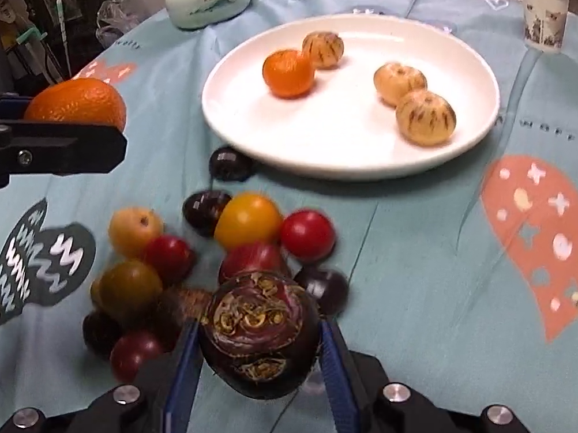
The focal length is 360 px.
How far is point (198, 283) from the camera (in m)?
0.222
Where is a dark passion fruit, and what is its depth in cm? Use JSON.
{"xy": [259, 324], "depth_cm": 10.8}
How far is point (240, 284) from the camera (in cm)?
11.8
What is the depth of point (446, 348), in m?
0.166
